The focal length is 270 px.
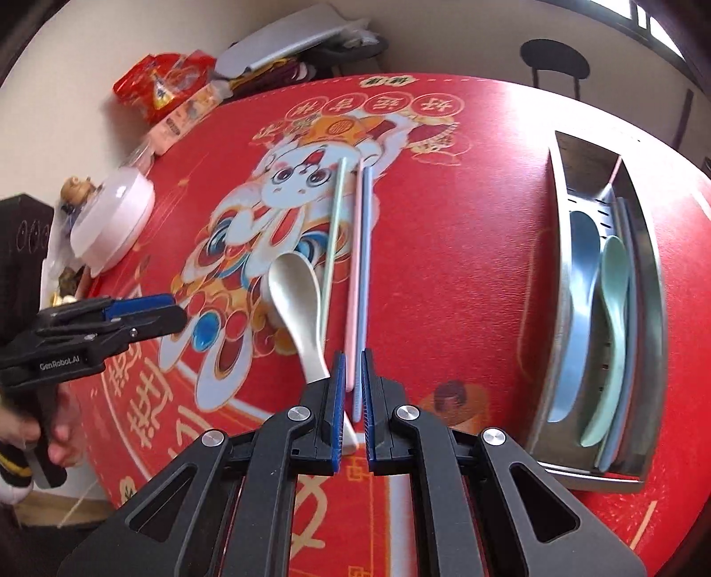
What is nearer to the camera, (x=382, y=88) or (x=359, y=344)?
(x=359, y=344)

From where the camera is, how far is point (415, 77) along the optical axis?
35.1 cm

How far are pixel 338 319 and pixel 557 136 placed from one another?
0.268m

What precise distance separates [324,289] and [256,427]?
114mm

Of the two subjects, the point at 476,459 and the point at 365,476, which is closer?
the point at 476,459

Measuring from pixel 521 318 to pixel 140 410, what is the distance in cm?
35.4

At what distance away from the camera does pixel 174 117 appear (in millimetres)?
518

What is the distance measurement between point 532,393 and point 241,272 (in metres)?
0.251

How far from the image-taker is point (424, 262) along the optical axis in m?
0.194

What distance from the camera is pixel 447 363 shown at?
0.159 meters

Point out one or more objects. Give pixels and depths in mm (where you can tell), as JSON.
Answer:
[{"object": "white lidded bowl", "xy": [113, 222]}, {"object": "green chopstick", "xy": [333, 235], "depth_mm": 223}, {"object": "steel utensil tray", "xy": [645, 311]}, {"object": "blue chopstick", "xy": [365, 266], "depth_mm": 200}, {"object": "mint spoon", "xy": [616, 320]}, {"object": "blue spoon", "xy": [578, 289], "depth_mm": 127}]

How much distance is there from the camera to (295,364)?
0.613 feet

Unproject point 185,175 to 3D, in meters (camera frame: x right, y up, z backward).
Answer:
(-0.304, 0.222, -0.407)

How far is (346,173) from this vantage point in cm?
26.4

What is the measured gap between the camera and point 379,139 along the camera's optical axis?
279mm

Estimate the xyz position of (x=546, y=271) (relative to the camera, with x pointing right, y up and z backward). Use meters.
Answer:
(0.143, 0.018, -0.162)

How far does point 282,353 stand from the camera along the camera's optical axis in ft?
0.633

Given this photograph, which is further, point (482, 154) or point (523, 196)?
point (482, 154)
